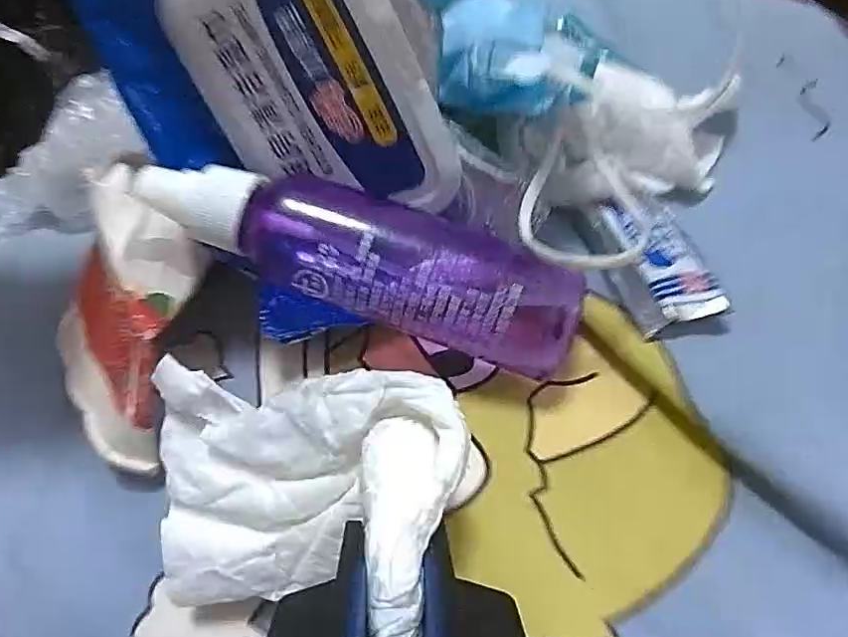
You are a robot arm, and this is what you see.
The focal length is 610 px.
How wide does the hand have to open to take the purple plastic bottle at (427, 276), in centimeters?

Approximately 2.9 cm.

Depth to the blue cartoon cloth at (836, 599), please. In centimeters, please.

Approximately 11.2 cm.

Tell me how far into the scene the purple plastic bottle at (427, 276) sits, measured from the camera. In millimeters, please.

Approximately 144 mm.

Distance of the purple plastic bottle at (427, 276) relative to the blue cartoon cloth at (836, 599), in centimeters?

Approximately 12.8 cm.

